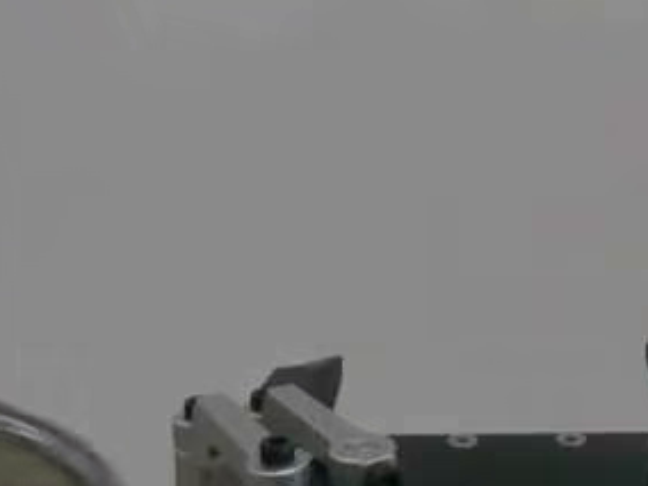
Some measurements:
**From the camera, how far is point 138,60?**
Depth: 40.6cm.

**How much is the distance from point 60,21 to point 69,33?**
I get 0.7cm.

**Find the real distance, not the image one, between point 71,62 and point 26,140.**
The distance is about 4.7cm.

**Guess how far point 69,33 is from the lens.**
The depth is 40.8cm.

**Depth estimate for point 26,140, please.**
Its depth is about 42.0cm.

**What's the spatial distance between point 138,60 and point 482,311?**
Just about 22.1cm.

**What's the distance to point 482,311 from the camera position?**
It's about 40.0cm away.

